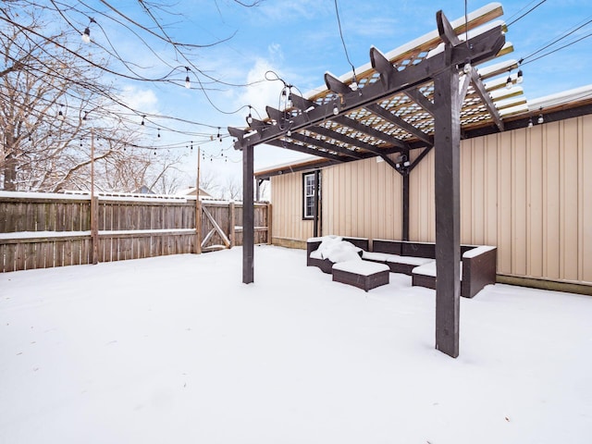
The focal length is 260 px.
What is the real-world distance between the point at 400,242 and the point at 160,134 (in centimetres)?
557

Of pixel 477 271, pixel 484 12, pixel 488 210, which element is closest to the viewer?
pixel 484 12

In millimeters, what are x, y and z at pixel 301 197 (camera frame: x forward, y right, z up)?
(8391, 166, 801)

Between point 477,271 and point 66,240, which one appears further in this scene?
point 66,240

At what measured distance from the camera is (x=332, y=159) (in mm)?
6590

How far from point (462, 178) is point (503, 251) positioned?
1.49 meters

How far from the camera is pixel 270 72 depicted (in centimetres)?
332

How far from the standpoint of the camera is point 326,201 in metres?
7.52

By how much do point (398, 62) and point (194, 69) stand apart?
2.19 m

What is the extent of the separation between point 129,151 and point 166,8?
8.33m

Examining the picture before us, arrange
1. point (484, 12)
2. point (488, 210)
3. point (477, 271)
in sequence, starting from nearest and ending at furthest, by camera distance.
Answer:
point (484, 12), point (477, 271), point (488, 210)

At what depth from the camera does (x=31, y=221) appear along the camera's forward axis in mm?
5172

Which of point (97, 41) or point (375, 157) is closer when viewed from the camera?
point (97, 41)

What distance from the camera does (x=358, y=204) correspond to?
263 inches

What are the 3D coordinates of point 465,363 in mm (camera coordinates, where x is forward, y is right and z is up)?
(1997, 1320, -1104)

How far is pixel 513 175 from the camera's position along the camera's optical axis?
4.37 metres

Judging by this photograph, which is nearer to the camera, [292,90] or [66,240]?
[292,90]

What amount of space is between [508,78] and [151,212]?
24.8 ft

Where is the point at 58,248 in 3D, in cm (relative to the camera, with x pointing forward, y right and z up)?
(547, -505, -56)

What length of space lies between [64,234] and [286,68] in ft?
18.8

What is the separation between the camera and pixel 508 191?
4422mm

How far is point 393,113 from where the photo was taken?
3.78 metres

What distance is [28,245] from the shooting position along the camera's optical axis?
5.11 metres
